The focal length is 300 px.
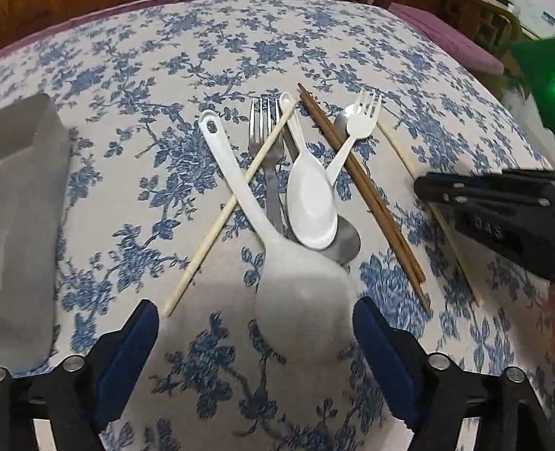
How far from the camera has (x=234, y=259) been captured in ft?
0.566

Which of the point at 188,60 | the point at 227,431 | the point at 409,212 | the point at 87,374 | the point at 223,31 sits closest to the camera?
the point at 87,374

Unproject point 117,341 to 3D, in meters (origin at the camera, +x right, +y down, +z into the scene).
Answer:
(-0.049, 0.036, 0.078)

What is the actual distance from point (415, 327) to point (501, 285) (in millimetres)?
94

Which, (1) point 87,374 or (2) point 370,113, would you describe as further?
(2) point 370,113

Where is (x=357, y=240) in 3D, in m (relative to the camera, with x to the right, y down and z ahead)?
(0.051, 0.010, 0.186)

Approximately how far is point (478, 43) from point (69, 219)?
1473 millimetres

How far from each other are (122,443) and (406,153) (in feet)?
0.964

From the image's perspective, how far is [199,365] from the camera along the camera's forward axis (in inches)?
5.43

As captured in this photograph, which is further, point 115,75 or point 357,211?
point 115,75

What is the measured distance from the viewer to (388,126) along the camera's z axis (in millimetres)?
258

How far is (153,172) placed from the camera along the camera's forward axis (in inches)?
7.93

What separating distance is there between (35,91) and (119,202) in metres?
0.267

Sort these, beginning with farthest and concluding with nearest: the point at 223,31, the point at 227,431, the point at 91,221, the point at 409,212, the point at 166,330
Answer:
the point at 223,31
the point at 409,212
the point at 91,221
the point at 166,330
the point at 227,431

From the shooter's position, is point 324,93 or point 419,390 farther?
point 324,93

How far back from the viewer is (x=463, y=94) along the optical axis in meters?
0.334

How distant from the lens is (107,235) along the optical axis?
0.171m

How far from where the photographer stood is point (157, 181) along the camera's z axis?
197 millimetres

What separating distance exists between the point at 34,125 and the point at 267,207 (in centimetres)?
22.2

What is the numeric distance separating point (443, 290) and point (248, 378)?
0.444ft

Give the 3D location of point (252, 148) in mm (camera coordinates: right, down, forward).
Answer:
(-19, -59, 222)

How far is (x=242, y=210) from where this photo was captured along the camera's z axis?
0.191 meters

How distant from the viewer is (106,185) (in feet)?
0.627
